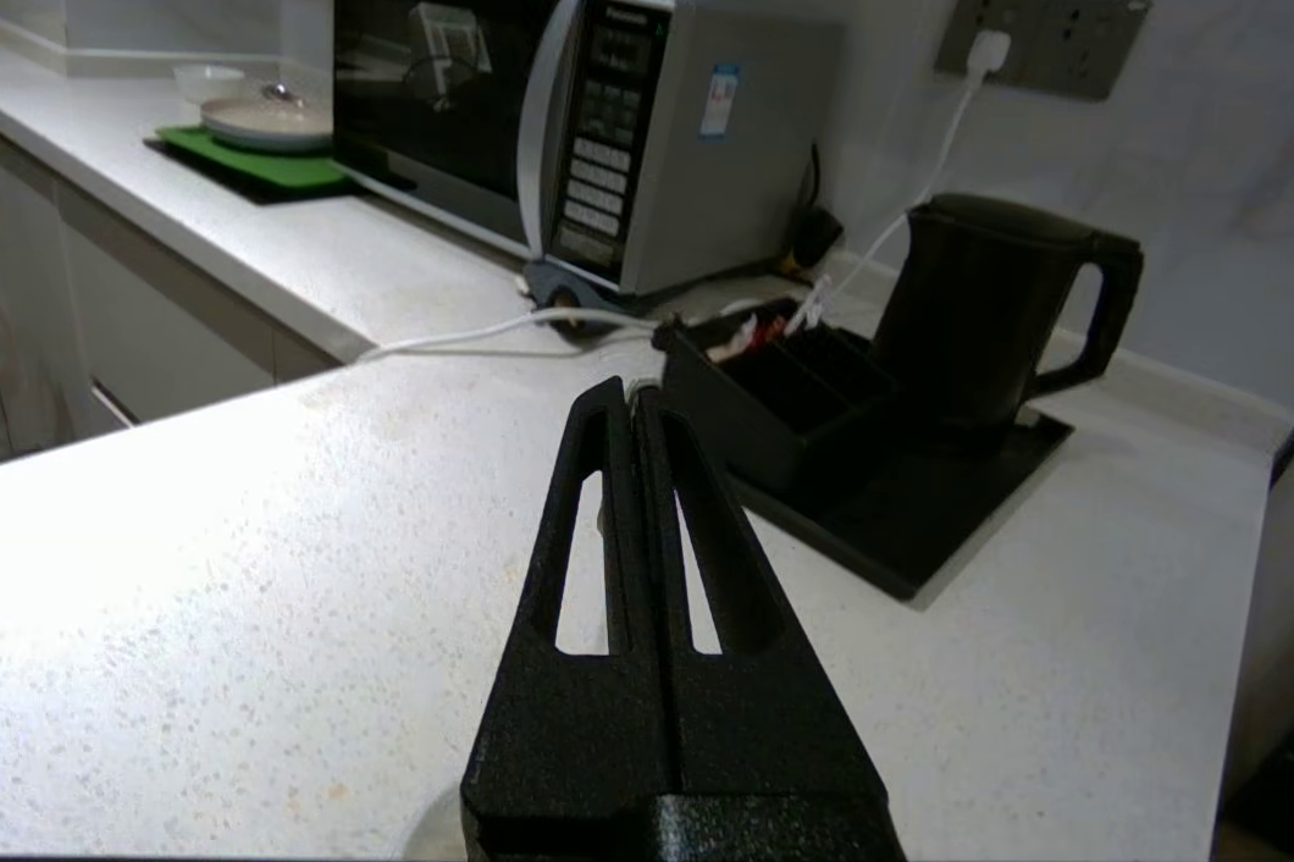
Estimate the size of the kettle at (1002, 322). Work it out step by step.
Actual size ≈ 18.9 cm
Endpoints: (969, 441), (1035, 209)
Size in the image = √((1035 - 969)² + (441 - 209)²) = 241 px
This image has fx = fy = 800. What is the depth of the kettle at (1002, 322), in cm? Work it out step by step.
Depth = focal length · actual size / size in the image = 800 · 18.9 / 241 = 62.7 cm
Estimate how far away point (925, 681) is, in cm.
44.1
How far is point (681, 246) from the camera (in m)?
0.82
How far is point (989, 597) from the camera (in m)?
0.51
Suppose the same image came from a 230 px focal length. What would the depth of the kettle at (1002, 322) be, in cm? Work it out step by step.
Depth = focal length · actual size / size in the image = 230 · 18.9 / 241 = 18.0 cm
